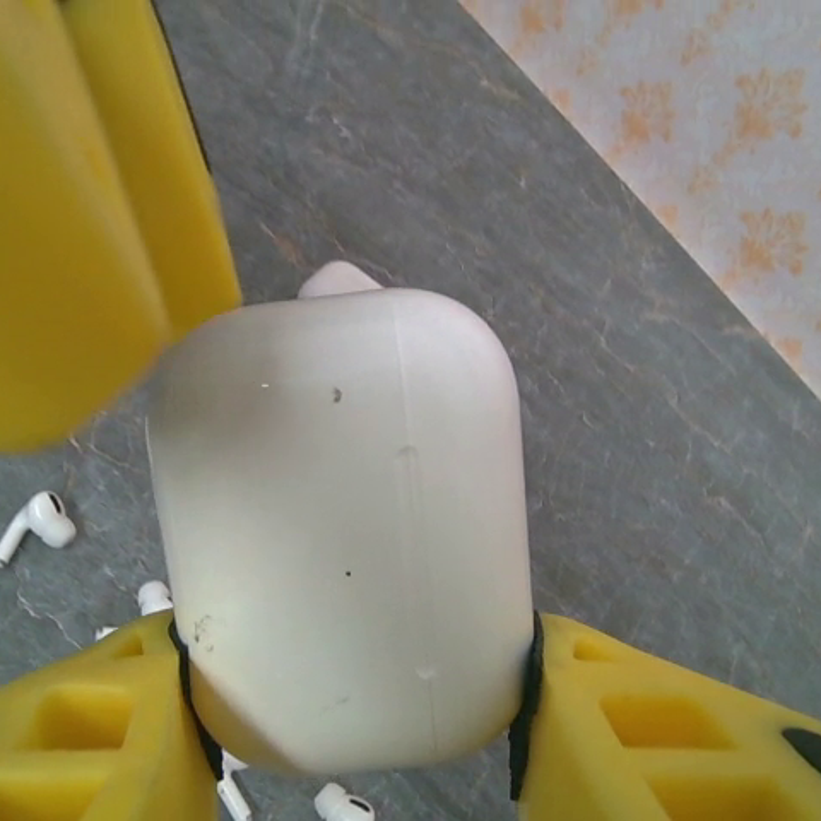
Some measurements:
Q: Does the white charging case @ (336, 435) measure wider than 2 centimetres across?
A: yes
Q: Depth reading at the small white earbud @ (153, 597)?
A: approximately 26.0 centimetres
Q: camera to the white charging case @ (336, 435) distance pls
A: approximately 7.1 centimetres
